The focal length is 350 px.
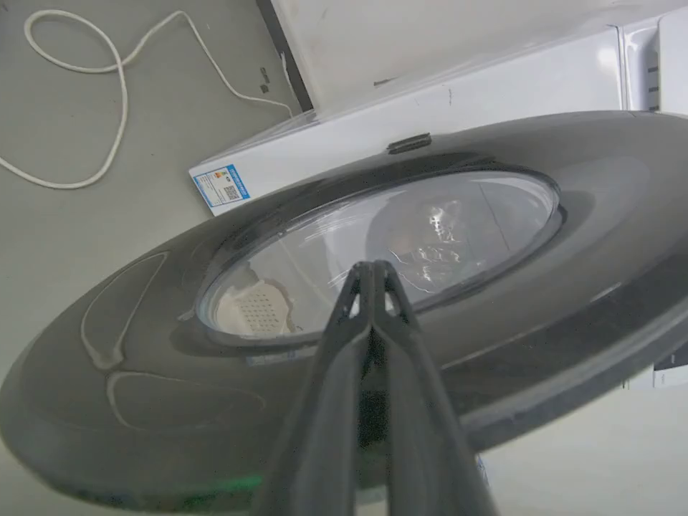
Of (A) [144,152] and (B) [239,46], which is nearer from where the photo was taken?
(A) [144,152]

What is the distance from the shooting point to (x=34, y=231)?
51.9 centimetres

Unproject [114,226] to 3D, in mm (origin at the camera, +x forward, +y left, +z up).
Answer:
(608, 380, 52)

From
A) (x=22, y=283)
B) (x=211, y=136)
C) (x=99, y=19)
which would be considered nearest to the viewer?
(x=22, y=283)

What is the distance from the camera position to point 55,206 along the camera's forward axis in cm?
54.2

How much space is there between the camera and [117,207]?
615 mm

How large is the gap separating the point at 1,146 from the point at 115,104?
18.9 cm

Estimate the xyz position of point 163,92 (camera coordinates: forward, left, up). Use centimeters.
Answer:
(70.6, 35.6, 32.8)

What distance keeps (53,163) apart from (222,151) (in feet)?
1.071

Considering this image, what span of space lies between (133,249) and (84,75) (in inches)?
11.75

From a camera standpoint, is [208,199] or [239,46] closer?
[208,199]

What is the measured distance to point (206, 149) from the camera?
0.776 meters

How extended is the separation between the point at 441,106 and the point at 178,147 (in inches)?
20.48

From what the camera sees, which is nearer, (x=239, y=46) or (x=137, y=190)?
(x=137, y=190)

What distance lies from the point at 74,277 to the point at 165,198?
8.09 inches

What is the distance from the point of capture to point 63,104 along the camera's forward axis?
0.561 meters

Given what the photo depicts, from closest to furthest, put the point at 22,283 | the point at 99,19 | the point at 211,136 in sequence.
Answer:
the point at 22,283, the point at 99,19, the point at 211,136

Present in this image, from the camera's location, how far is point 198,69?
0.780 m

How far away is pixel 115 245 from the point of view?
605mm

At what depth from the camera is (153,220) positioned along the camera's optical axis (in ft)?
2.172

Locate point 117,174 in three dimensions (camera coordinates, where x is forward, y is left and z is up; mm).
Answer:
(620, 384, 142)

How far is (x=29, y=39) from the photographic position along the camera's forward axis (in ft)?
1.734

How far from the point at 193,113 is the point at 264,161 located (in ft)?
0.800
